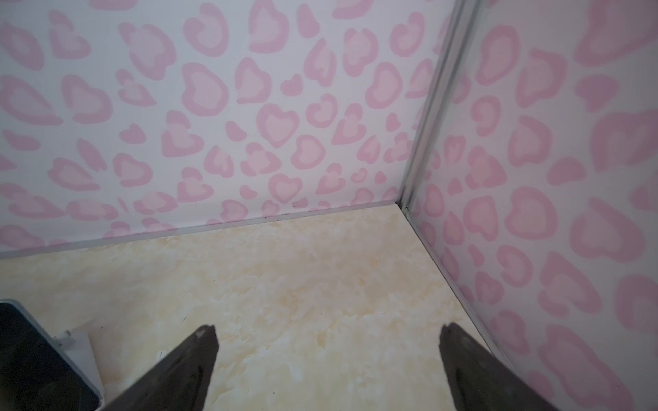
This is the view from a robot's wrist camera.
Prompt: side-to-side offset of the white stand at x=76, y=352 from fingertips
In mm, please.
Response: Left: 335 mm.

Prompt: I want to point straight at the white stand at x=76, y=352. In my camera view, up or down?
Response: Down.

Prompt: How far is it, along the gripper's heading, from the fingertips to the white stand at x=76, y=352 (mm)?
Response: 128 mm.

